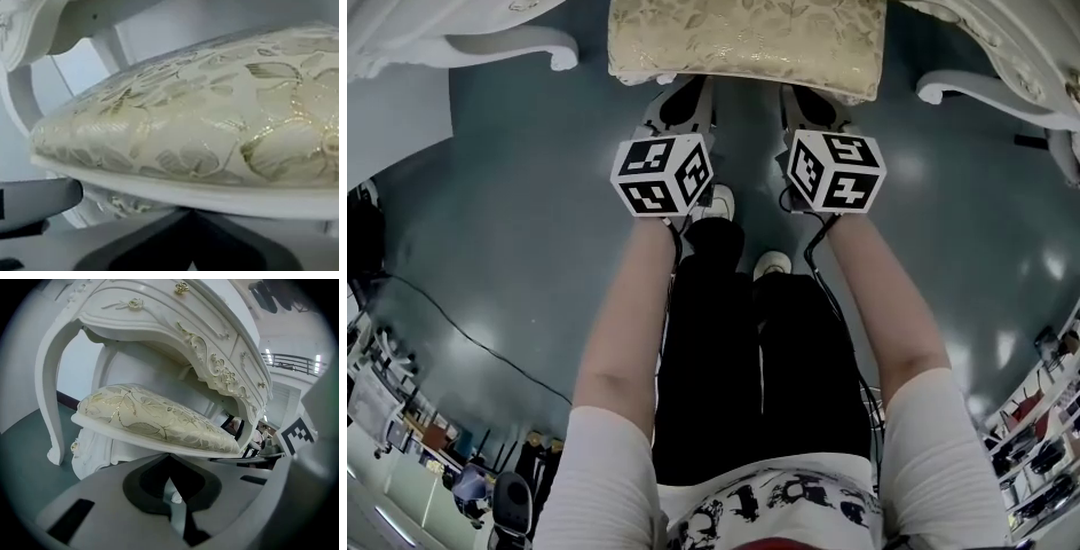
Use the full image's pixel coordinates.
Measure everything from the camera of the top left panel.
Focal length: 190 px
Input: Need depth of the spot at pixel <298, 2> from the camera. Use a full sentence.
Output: The camera is separated from the spot at pixel <298, 2> by 34.7 centimeters.
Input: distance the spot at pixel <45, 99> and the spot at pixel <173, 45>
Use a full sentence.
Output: The distance separating the spot at pixel <45, 99> and the spot at pixel <173, 45> is roughly 76.7 centimeters.
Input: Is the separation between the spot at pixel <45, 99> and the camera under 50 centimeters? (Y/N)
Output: N
